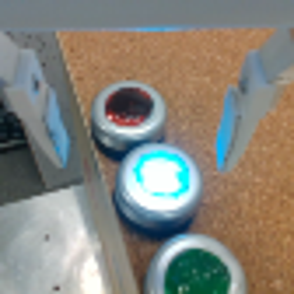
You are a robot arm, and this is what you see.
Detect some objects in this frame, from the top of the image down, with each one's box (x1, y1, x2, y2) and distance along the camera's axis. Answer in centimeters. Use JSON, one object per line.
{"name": "glowing blue button light", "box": [133, 150, 189, 200], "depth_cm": 27.5}
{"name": "green round button", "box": [164, 248, 231, 294], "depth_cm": 23.9}

